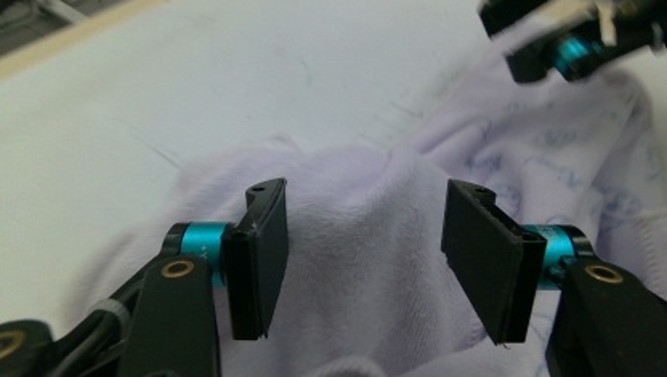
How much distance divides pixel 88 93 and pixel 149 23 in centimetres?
10.3

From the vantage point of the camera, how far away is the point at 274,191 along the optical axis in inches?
3.90

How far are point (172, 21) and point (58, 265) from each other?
0.244 metres

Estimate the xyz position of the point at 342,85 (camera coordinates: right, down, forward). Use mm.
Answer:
(7, -79, 269)

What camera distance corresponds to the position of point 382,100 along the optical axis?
10.20 inches

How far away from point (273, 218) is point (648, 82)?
0.331 m

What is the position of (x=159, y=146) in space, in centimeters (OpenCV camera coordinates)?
(-11.7, -2.8, 23.2)

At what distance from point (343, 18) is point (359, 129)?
147mm

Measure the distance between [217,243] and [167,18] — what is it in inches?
12.99

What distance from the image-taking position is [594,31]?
6.29 inches

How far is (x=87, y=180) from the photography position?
0.710ft

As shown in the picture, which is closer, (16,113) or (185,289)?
(185,289)

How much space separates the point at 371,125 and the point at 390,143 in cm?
2.0

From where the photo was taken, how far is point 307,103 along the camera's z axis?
25.7cm

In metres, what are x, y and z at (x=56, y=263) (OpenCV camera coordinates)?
(-0.148, 0.040, 0.184)

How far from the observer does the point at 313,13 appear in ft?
1.090

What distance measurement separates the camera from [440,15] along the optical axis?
331 mm

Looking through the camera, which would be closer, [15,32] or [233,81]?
[233,81]

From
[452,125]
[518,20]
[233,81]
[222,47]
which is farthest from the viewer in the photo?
[222,47]

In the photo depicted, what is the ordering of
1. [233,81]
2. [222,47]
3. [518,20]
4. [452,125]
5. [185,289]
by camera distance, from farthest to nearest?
1. [222,47]
2. [233,81]
3. [452,125]
4. [518,20]
5. [185,289]

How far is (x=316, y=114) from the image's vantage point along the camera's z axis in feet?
0.820

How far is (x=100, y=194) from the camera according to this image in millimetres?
210
